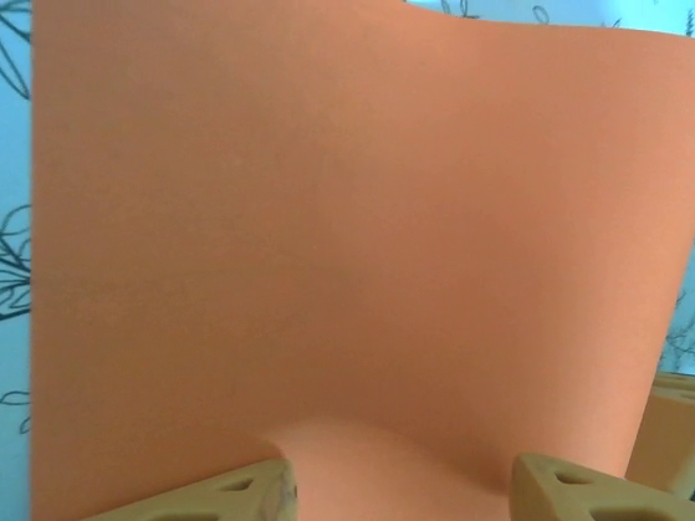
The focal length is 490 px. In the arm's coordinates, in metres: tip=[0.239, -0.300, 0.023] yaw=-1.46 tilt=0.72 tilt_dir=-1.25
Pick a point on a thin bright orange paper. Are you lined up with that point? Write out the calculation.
Thin bright orange paper: at (395, 220)
Going straight down, the gripper lands at: (373, 459)
Offset right in the image ≈ 0.009 m
Offset up in the image ≈ 0.048 m
Image right, in the arm's axes = (cos(yaw), sin(yaw)) = (cos(-1.46), sin(-1.46)) = (0.111, -0.994)
Image up, in the arm's axes = (-sin(yaw), cos(yaw)) = (0.994, 0.111)
Move = offset right × image right + offset up × image up = 0.009 × (0.111, -0.994) + 0.048 × (0.994, 0.111) = (0.049, -0.004) m
Goal = tip + move = (0.239, -0.300) + (0.049, -0.004) = (0.288, -0.304) m
Length of the move = √(0.049² + (-0.004)²) = 0.049 m
Lined up (within 0.02 m)? 0.049 ≥ 0.02, so no
